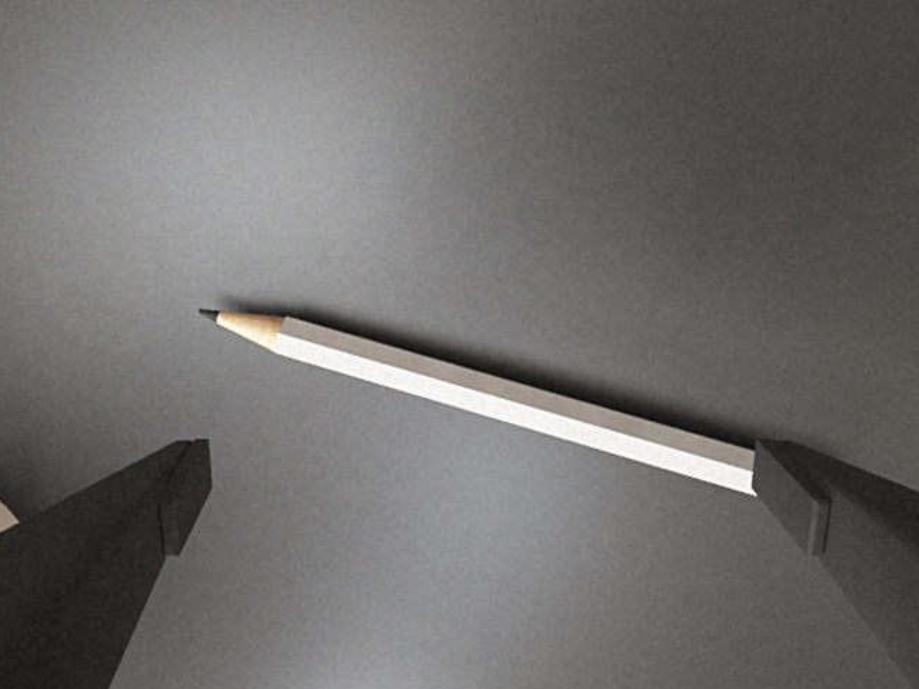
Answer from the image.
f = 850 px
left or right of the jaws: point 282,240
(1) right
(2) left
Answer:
2
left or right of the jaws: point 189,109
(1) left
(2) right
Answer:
1
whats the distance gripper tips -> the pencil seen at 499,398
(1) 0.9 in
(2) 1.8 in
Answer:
2
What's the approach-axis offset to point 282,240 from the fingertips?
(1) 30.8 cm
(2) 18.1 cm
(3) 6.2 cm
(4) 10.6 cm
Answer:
3
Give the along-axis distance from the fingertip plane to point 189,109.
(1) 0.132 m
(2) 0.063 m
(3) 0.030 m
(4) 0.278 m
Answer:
2
